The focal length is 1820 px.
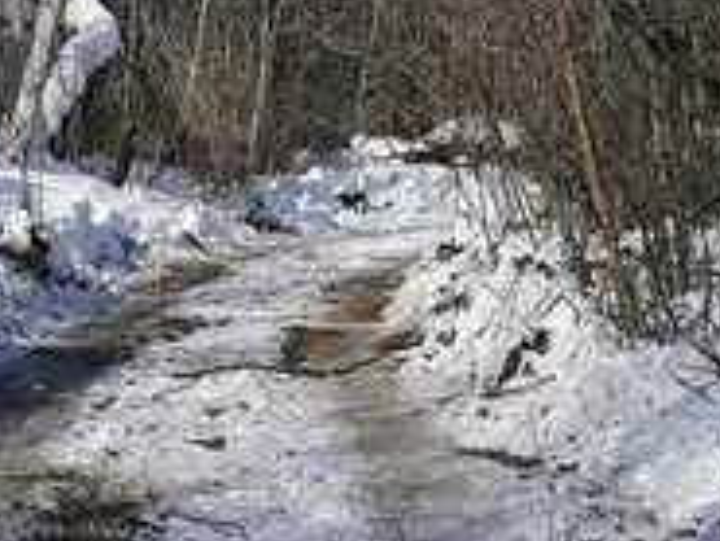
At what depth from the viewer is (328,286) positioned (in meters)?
17.1

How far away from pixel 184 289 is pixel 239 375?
5311 mm

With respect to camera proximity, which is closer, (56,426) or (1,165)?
(56,426)

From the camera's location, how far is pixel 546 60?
33.8 feet

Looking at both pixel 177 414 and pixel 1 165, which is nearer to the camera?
pixel 177 414

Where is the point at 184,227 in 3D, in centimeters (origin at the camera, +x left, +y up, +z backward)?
(196, 47, -2049)

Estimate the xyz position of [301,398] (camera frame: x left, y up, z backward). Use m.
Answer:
(0.35, -0.76, -10.77)

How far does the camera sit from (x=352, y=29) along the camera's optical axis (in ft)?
61.2

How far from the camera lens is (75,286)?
15289mm

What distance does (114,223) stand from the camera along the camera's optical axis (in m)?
18.1

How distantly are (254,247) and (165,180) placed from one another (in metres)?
2.75

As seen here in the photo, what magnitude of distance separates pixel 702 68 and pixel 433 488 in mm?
2495

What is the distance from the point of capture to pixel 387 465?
907 cm

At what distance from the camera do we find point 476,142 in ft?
42.4

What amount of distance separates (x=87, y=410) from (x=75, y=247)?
5788 mm

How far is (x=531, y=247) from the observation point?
1234cm

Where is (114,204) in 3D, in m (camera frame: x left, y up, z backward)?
(2.60, 0.70, -19.38)

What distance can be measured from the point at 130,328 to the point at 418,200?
50.0 ft

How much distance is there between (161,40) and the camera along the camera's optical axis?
82.2 ft

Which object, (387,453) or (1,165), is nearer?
(387,453)

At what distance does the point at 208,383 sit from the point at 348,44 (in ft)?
24.7
